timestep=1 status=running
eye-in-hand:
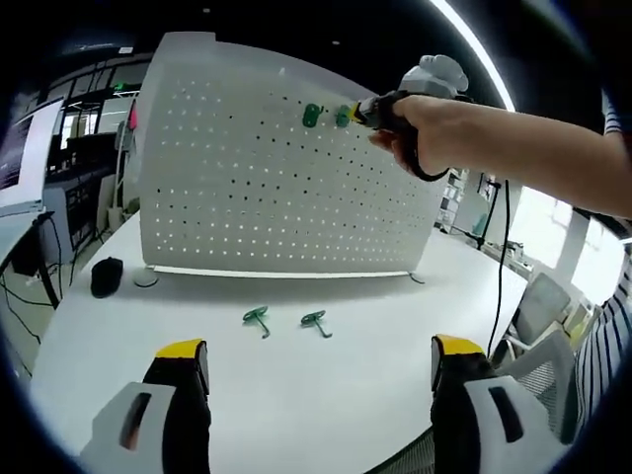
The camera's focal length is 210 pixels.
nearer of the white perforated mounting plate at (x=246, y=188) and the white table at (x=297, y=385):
The white table
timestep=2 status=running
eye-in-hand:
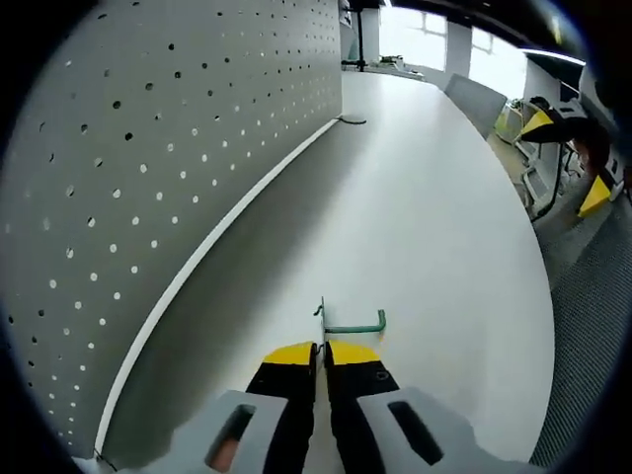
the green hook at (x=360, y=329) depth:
5.1 inches
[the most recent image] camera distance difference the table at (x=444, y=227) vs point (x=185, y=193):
1.7 inches
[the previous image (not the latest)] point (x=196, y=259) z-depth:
13.2 inches
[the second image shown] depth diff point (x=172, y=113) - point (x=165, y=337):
-1.1 inches
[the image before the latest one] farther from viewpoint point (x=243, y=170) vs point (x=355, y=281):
Point (x=355, y=281)
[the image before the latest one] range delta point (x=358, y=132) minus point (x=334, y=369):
4.6 inches
